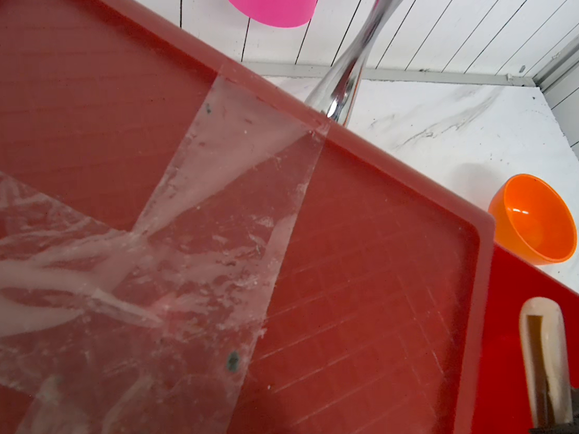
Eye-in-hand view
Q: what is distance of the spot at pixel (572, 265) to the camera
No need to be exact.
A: 51 cm.
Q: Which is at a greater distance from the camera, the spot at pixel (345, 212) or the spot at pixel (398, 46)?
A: The spot at pixel (398, 46).
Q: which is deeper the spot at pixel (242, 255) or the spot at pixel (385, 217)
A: The spot at pixel (385, 217).
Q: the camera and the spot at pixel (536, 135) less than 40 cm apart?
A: No.
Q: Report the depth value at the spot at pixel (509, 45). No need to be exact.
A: 63 cm.
